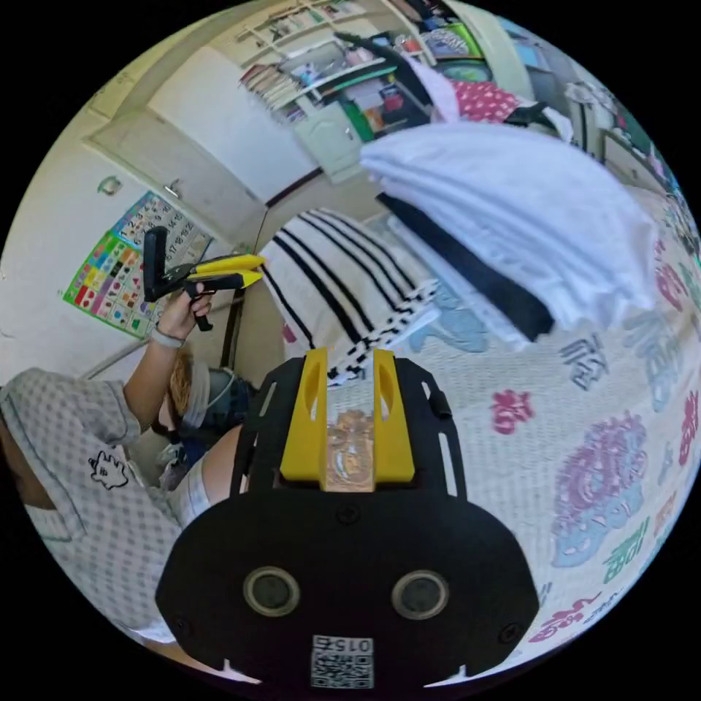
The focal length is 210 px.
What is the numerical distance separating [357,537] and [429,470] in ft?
0.11

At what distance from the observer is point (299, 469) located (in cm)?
6.0

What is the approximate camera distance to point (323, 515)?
4.4cm

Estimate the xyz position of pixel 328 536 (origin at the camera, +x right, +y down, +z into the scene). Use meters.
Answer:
(-0.005, 0.045, 0.039)

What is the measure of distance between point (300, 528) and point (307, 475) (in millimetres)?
19

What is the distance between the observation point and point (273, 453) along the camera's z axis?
0.07 meters

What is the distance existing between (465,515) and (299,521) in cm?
4.5

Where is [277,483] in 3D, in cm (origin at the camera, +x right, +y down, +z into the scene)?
(-2.3, 4.1, 5.6)

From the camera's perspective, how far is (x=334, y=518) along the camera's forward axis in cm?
4.3

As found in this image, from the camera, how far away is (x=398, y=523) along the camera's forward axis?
0.136 feet

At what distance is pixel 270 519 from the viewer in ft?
0.14

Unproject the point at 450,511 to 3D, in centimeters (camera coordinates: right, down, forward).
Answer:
(2.8, 4.3, 4.2)

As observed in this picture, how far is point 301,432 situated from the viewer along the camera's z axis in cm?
7.1

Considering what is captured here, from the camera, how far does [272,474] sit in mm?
58

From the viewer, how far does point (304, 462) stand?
62 mm
